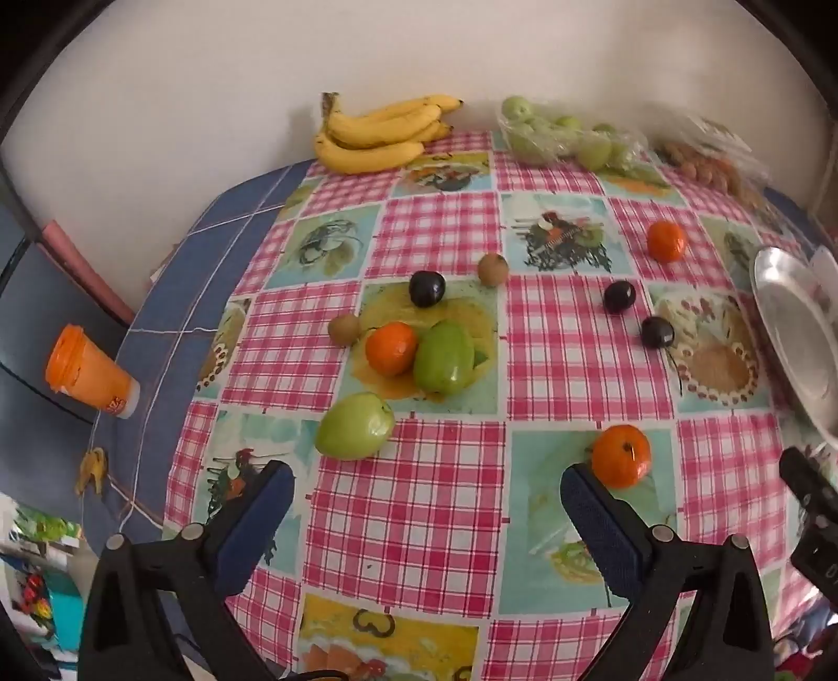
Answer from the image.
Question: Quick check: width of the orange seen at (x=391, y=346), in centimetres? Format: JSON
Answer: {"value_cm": 3.5}

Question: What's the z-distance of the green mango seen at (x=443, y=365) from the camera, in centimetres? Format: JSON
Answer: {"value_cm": 19.0}

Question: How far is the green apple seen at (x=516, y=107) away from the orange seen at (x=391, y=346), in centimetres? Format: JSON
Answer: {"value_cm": 36.4}

